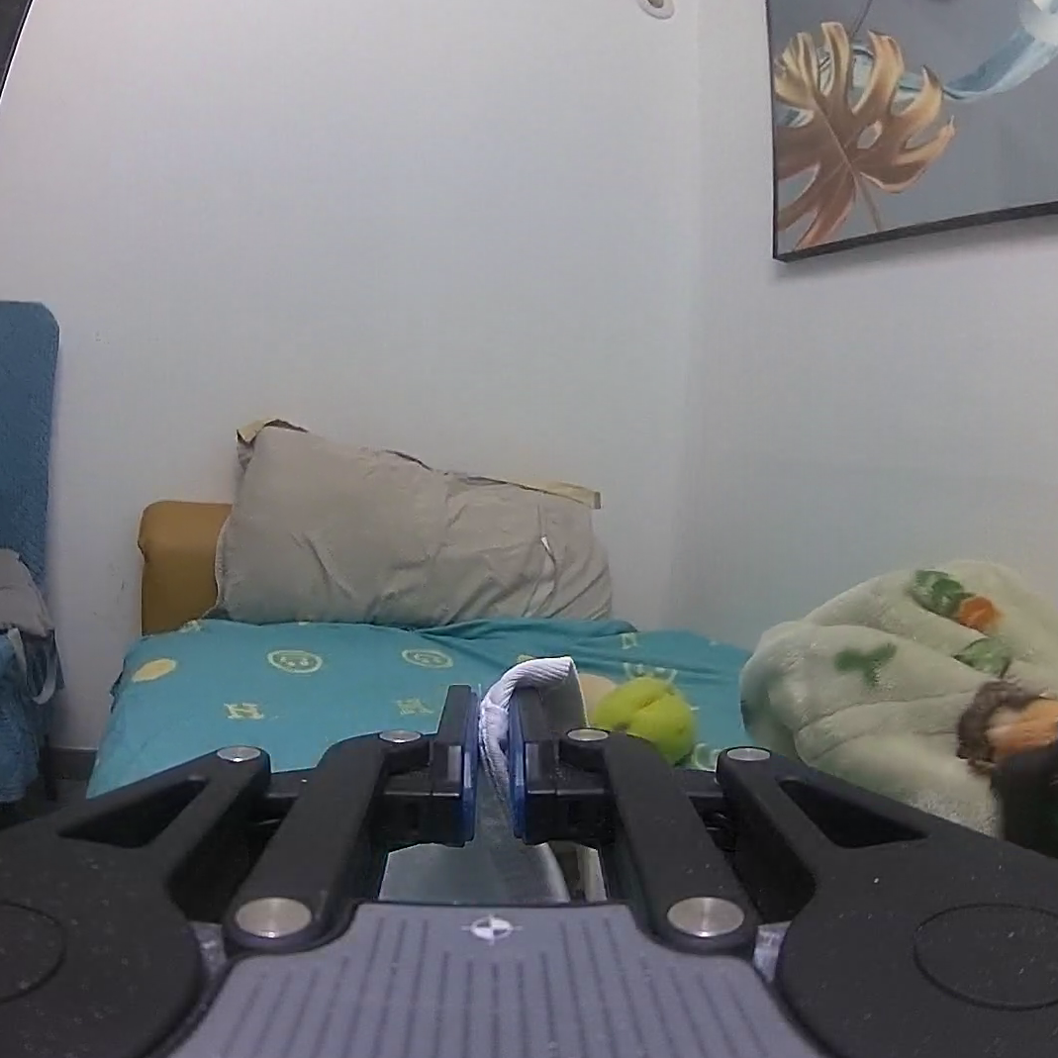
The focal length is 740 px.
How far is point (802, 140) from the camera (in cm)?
119.1
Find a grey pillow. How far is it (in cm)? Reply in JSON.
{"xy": [334, 529], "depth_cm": 116.2}
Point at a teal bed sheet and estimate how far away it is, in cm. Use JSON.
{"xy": [289, 691], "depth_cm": 86.0}
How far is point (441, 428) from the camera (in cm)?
140.5
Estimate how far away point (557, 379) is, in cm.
147.9
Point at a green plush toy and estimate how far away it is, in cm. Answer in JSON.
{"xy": [646, 709], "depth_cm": 78.2}
